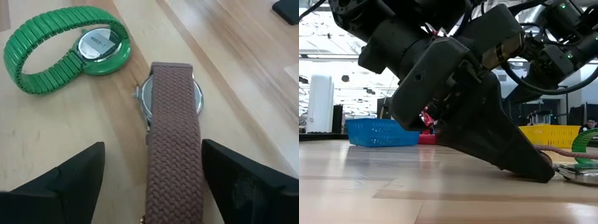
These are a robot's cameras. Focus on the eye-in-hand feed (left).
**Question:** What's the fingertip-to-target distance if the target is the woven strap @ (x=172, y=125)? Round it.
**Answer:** About 2 cm.

